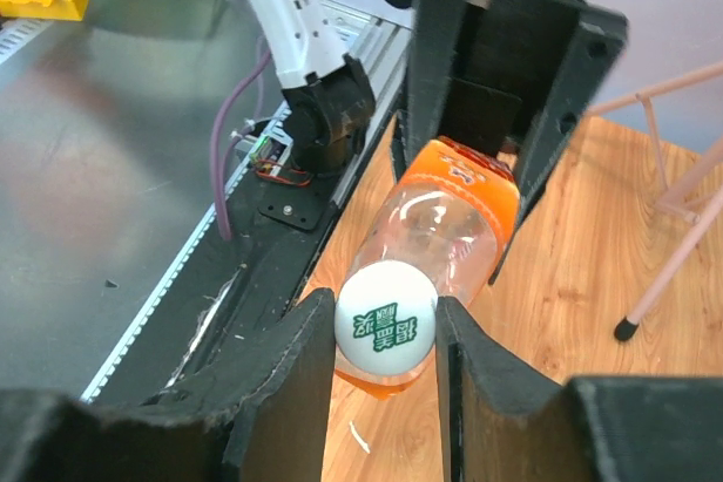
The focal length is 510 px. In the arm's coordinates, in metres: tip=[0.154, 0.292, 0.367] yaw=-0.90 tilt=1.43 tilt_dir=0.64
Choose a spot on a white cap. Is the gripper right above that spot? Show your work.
White cap: at (387, 296)
Where the gripper would land: (385, 304)
Gap right in the image ≈ -0.001 m
Gap up in the image ≈ -0.002 m
Image right, in the arm's axes = (cos(yaw), sin(yaw)) = (cos(-0.90), sin(-0.90)) = (0.622, -0.783)
Image up, in the arm's axes = (-sin(yaw), cos(yaw)) = (0.783, 0.622)
Move = gap right × image right + gap up × image up = -0.001 × (0.622, -0.783) + (-0.002) × (0.783, 0.622) = (-0.002, 0.000) m
New position = tip + move = (0.154, 0.292) + (-0.002, 0.000) = (0.152, 0.292) m
Length of the move = √((-0.002)² + 0.000²) = 0.002 m
Lined up (within 0.02 m)? 0.002 < 0.02, so yes
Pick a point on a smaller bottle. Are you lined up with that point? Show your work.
Smaller bottle: at (433, 246)
Where the gripper would land: (385, 304)
Gap right in the image ≈ 0.017 m
Gap up in the image ≈ 0.028 m
Image right, in the arm's axes = (cos(yaw), sin(yaw)) = (cos(-0.90), sin(-0.90)) = (0.622, -0.783)
Image up, in the arm's axes = (-sin(yaw), cos(yaw)) = (0.783, 0.622)
Move = gap right × image right + gap up × image up = 0.017 × (0.622, -0.783) + 0.028 × (0.783, 0.622) = (0.032, 0.004) m
New position = tip + move = (0.154, 0.292) + (0.032, 0.004) = (0.186, 0.296) m
Length of the move = √(0.032² + 0.004²) = 0.032 m
Lined up (within 0.02 m)? 0.032 ≥ 0.02, so no
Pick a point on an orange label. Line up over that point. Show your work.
Orange label: at (450, 167)
Where the gripper would land: (385, 304)
Gap right in the image ≈ 0.025 m
Gap up in the image ≈ 0.064 m
Image right, in the arm's axes = (cos(yaw), sin(yaw)) = (cos(-0.90), sin(-0.90)) = (0.622, -0.783)
Image up, in the arm's axes = (-sin(yaw), cos(yaw)) = (0.783, 0.622)
Move = gap right × image right + gap up × image up = 0.025 × (0.622, -0.783) + 0.064 × (0.783, 0.622) = (0.066, 0.020) m
New position = tip + move = (0.154, 0.292) + (0.066, 0.020) = (0.220, 0.312) m
Length of the move = √(0.066² + 0.020²) = 0.069 m
Lined up already (within 0.02 m)? 0.069 ≥ 0.02, so no
